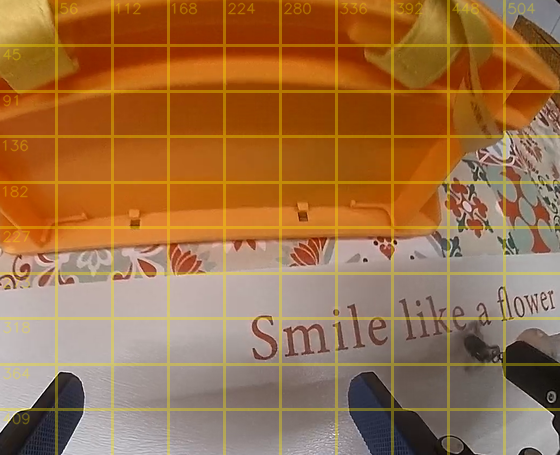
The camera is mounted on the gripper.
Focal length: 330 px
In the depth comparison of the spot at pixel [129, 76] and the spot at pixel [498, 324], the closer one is the spot at pixel [129, 76].
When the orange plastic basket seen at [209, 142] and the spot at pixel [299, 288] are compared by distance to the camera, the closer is the orange plastic basket seen at [209, 142].
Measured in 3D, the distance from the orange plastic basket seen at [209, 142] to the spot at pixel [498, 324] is 22.7 cm.
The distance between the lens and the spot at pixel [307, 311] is 18.3 cm.
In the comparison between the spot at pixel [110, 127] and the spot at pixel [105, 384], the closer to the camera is the spot at pixel [110, 127].
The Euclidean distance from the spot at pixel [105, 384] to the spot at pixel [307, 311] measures 12.0 cm.
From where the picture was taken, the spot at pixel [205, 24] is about 8.1 cm away.
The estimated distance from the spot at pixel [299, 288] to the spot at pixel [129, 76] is 14.2 cm.
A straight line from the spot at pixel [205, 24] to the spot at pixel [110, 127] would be 6.3 cm long.
